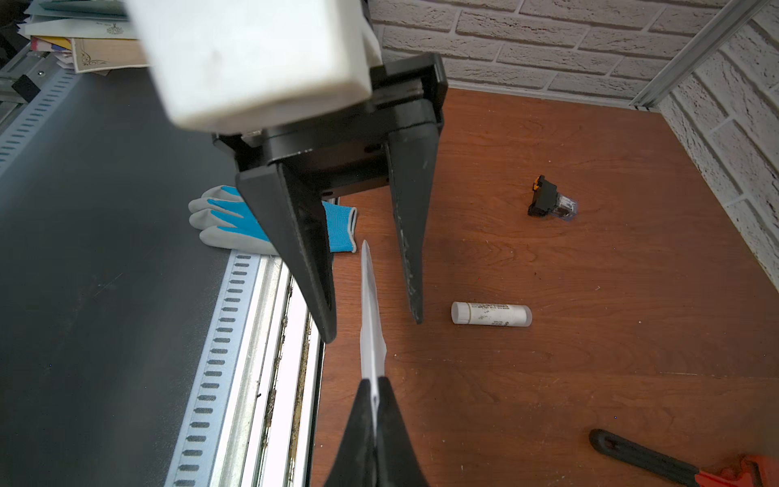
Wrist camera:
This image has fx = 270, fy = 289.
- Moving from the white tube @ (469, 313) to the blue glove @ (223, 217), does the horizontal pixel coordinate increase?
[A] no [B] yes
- [A] no
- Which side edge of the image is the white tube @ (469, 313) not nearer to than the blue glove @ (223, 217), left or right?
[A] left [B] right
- [A] left
